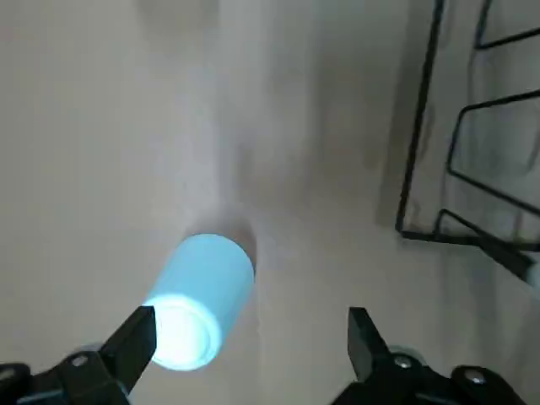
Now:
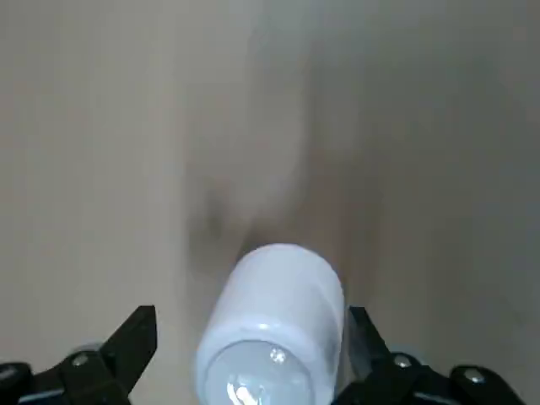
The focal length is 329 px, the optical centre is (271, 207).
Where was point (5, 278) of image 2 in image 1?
out of view
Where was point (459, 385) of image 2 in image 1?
on the gripper
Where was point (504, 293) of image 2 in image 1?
out of view
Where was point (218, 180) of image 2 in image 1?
out of view
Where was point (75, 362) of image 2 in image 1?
on the gripper
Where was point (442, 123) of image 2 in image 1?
out of view
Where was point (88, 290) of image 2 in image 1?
out of view
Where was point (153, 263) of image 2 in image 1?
out of view
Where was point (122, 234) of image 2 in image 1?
out of view
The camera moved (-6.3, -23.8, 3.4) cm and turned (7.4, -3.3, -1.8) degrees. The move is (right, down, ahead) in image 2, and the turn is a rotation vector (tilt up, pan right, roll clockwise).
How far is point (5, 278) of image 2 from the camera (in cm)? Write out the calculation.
Same point in image 1: out of view, so can't triangulate
Depth ≈ 22.8 cm
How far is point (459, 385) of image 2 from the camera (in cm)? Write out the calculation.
Same point in image 1: it moves with the camera, so can't triangulate
Depth ≈ 8.8 cm
